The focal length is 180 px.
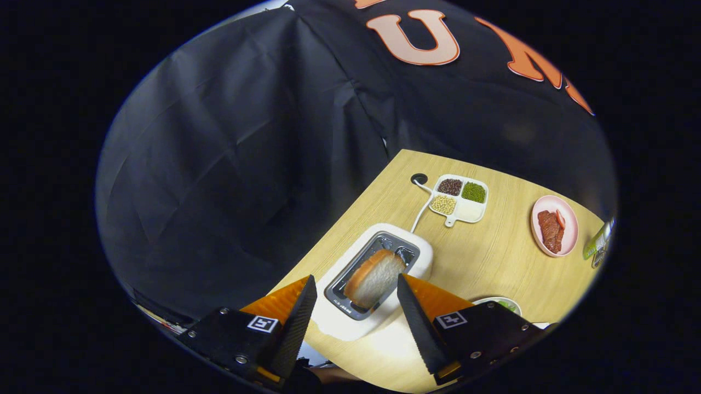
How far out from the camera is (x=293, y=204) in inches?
33.20

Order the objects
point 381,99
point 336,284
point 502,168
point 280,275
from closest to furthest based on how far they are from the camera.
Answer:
point 336,284, point 502,168, point 381,99, point 280,275

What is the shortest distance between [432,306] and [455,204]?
1.390ft

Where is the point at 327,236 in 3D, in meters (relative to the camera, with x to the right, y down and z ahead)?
(-0.085, 0.112, 0.536)

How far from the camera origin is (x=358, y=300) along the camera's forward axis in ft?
0.636

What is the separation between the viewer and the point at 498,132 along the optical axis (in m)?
0.428

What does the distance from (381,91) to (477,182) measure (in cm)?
65.7

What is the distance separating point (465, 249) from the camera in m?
0.357

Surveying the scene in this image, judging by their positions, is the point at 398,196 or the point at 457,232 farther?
the point at 398,196

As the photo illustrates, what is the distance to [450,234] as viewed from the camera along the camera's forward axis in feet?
1.314

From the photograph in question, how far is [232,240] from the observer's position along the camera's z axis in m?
0.636

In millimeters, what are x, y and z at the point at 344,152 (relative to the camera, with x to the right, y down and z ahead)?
(-58, -315, 928)

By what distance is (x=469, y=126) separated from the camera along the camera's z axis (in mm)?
522

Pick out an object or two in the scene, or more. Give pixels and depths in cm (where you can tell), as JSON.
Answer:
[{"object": "white toaster", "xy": [419, 258], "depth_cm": 23.3}, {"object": "bottle", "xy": [599, 238]}, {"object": "pink plate", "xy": [570, 216]}, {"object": "table", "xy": [419, 179], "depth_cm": 56.8}]

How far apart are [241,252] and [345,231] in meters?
0.541

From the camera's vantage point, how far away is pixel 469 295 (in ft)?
0.911

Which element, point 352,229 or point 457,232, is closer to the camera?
point 457,232

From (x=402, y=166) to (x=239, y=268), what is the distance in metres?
0.899
